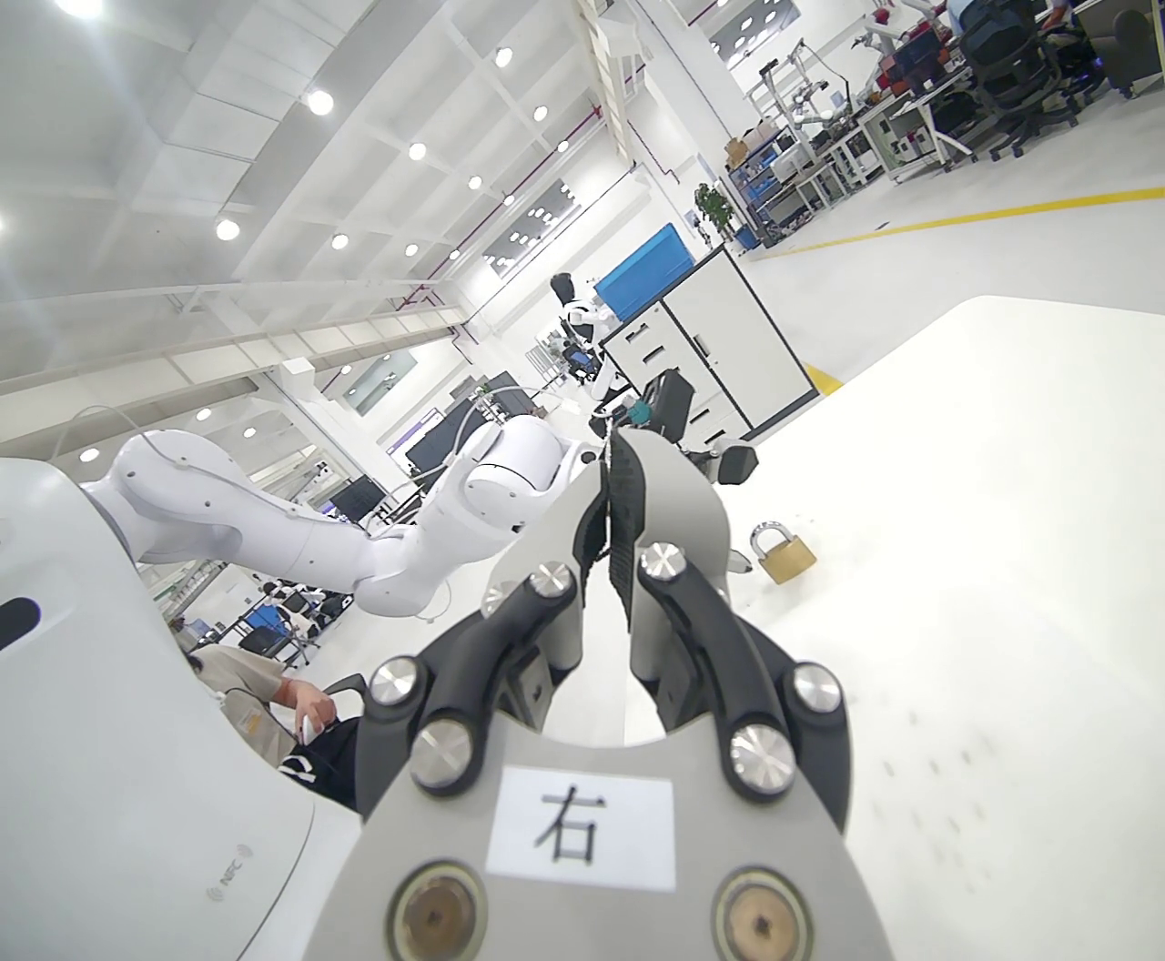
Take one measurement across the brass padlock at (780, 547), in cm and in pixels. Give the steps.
True span ≈ 4.4 cm
Edges: (760, 563), (797, 536)
Span in pixels = √((797 − 760)² + (563 − 536)²) = 46 px
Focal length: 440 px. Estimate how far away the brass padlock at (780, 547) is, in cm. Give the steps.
Depth = focal length × true span ÷ span in pixels = 440 × 4.4 ÷ 46 = 42.1 cm
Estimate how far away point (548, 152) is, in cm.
588.7
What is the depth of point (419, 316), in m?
6.181
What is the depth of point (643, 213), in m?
5.873
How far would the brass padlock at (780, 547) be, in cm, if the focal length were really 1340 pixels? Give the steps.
Depth = focal length × true span ÷ span in pixels = 1340 × 4.4 ÷ 46 = 128.2 cm
